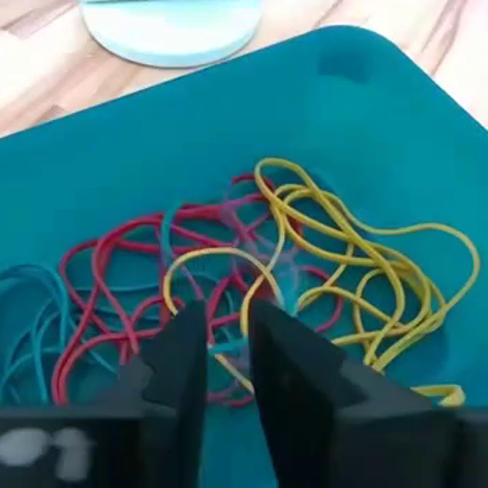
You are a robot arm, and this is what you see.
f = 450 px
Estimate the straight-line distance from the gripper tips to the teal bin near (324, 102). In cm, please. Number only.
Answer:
11.4
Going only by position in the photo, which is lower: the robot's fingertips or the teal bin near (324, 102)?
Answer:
the robot's fingertips
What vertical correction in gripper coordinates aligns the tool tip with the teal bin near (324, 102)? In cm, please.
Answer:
up by 4.6
